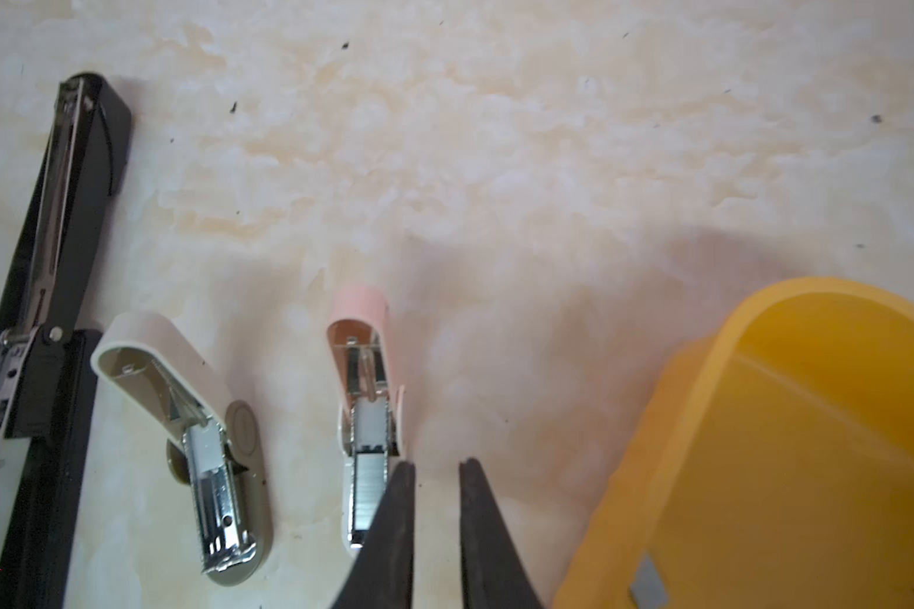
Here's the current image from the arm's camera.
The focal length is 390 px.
(1) Suppose someone pokes the yellow tub located at (804,483) so it slides left in the picture; does it go away from the centre or toward the centre of the frame?
Solution: Toward the centre.
(2) Scanning sideways across the image, starting from which edge, right or left, would the yellow tub located at (804,483) turn up later?
Solution: Left.
(3) If the robot grabbed at the view's centre and missed the long black stapler located at (0,548), which way should the next attempt move, left or right?
Solution: Left.
